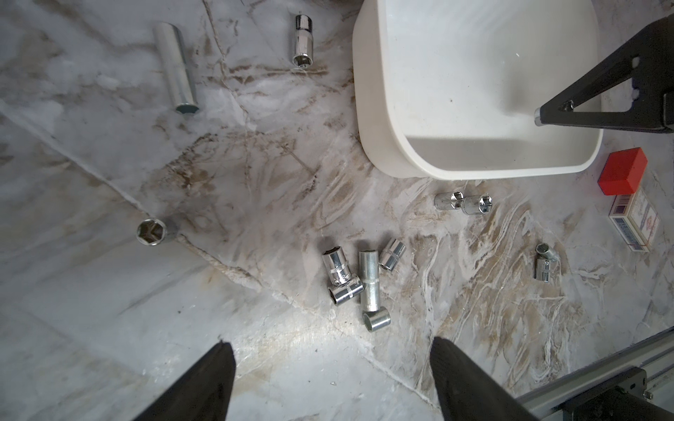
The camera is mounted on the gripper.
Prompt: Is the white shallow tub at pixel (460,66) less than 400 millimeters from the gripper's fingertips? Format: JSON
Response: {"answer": true}

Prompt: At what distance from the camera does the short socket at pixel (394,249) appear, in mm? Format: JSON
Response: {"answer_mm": 207}

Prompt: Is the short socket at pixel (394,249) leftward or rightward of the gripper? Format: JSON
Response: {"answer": "right"}

